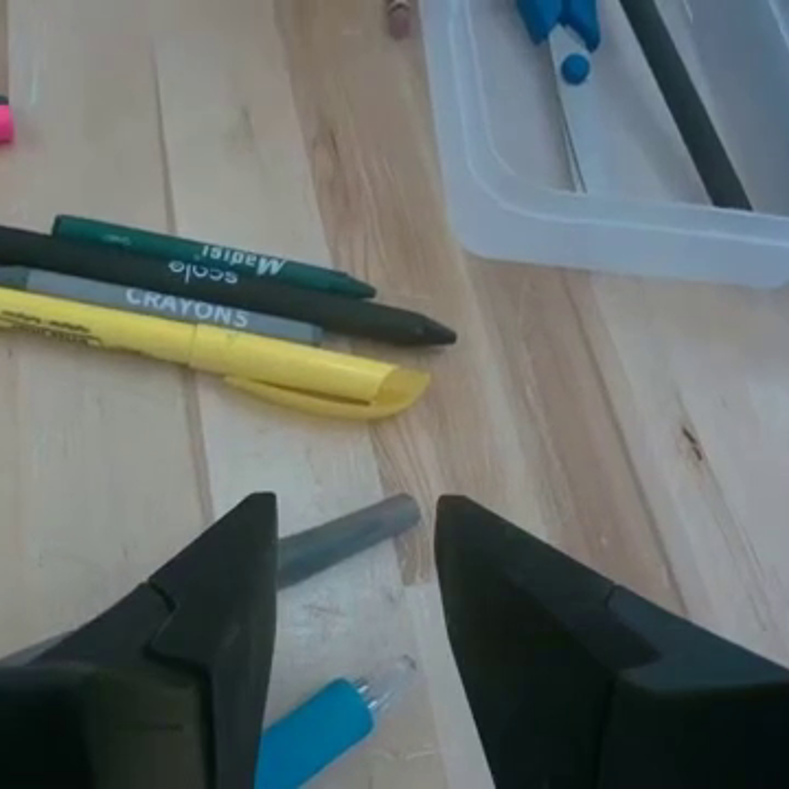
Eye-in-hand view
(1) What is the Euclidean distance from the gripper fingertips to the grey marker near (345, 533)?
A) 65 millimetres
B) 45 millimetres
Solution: A) 65 millimetres
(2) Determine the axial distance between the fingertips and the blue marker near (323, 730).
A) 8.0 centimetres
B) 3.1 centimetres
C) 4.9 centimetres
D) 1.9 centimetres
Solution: D) 1.9 centimetres
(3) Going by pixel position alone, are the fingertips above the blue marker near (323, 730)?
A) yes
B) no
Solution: A) yes
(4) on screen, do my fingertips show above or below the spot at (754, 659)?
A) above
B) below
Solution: A) above
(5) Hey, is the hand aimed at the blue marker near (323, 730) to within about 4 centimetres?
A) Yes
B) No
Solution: B) No
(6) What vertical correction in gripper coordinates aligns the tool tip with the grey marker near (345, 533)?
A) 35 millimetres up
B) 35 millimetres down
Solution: B) 35 millimetres down
